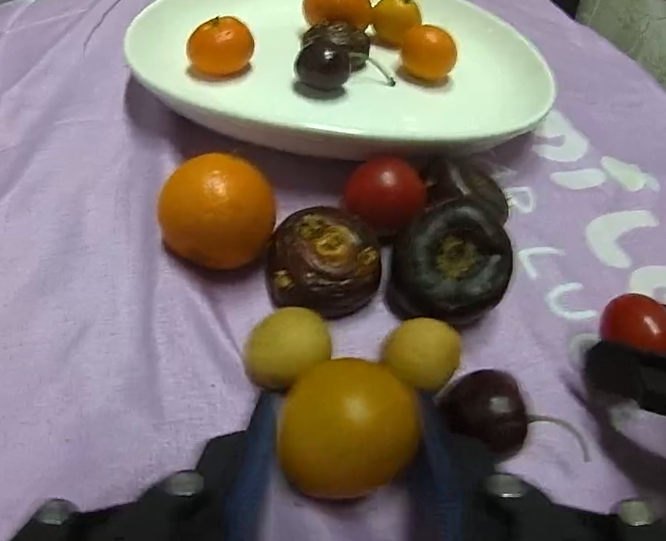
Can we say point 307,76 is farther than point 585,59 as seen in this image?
No

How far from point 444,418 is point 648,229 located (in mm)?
182

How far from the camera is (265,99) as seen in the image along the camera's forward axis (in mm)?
218

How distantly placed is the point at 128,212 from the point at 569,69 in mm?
356

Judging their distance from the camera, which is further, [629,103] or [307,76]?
[629,103]

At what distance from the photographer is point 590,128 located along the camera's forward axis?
0.26 m

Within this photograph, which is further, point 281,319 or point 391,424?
point 281,319

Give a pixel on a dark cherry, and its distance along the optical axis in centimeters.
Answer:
(488,409), 10.8 centimeters

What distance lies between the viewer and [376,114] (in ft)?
0.72

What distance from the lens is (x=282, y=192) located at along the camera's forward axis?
0.603 ft

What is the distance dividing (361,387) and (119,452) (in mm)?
72

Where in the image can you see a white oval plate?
(488, 116)

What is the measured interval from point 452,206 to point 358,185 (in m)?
0.04

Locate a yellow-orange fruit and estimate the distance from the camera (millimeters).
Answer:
[348, 426], 97 millimeters

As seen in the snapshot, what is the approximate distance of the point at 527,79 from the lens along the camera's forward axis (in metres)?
0.24

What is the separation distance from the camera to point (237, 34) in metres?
0.21

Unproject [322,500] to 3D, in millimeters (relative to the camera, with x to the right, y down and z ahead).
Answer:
(-3, 62, 109)

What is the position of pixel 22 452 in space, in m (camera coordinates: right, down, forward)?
(-0.095, 0.054, 0.103)

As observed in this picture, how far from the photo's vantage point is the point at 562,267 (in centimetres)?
17.8

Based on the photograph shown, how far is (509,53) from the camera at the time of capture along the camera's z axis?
0.26m
